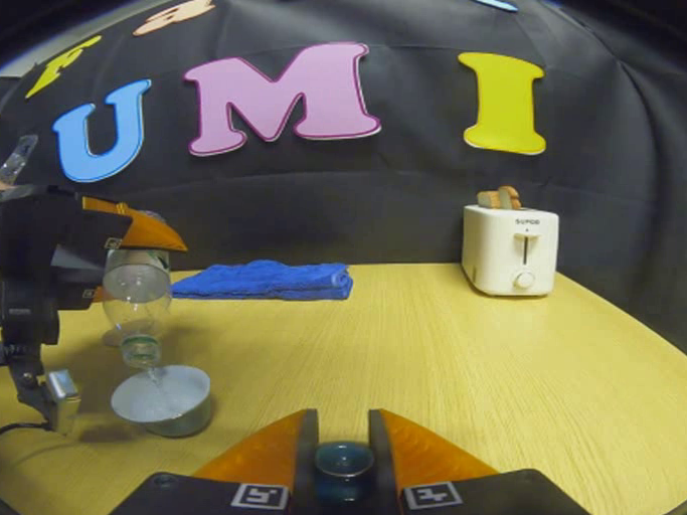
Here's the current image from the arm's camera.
far object the folded blue towel located at column 264, row 280 vs the white toaster located at column 510, row 249 ... The folded blue towel
pixel column 106, row 465 observed depth ... 148mm
the dark round teacup lid located at column 344, row 471 depth ... 86mm
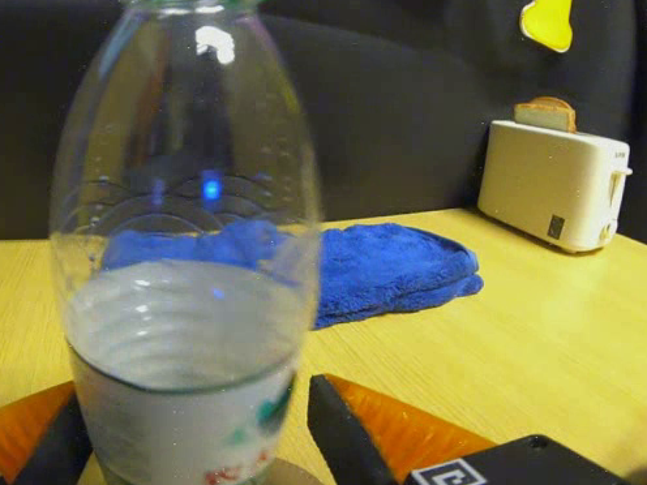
far object pixel column 33, row 104 vs pixel column 419, row 64 ... Pixel column 419, row 64
pixel column 133, row 387 observed depth ... 80mm
pixel column 368, row 29 depth ... 373mm
